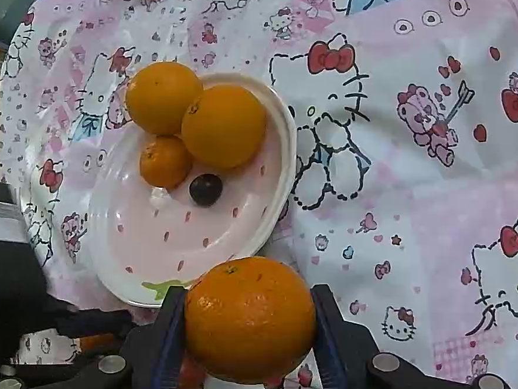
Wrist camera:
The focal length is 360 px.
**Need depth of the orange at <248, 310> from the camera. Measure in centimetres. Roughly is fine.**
approx. 10 centimetres

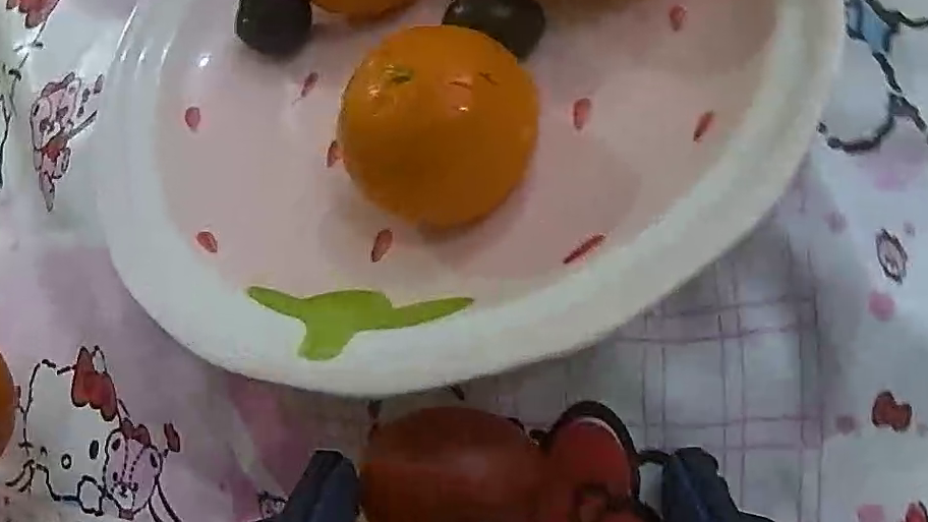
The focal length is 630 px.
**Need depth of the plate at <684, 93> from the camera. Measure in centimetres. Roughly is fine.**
approx. 13 centimetres

